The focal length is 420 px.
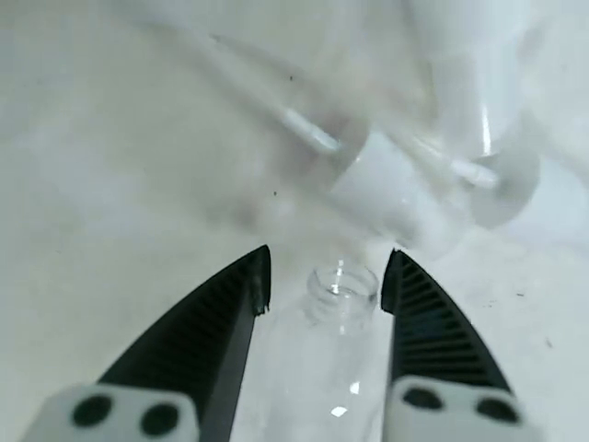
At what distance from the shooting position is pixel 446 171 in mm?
116

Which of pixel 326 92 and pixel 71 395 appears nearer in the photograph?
pixel 71 395

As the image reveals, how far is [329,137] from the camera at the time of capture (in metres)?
0.12

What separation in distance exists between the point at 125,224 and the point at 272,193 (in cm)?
4.9

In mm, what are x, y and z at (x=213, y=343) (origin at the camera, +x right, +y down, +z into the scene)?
(-17, 29, 96)

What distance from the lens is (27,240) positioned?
0.14m

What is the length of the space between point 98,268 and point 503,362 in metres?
0.15

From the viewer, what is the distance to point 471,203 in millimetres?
124

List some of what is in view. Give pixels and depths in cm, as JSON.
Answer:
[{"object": "loose spray tops", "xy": [386, 194], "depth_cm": 13.3}]

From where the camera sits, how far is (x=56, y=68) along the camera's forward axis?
11.4 centimetres

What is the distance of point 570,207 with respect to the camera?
0.13 metres

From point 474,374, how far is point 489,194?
0.06m

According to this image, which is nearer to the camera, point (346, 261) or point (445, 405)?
point (445, 405)

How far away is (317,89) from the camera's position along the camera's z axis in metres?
0.12

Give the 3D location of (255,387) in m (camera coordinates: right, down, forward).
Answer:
(-0.014, 0.069, 0.169)

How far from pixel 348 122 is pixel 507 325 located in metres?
0.09

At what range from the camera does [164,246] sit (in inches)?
5.50
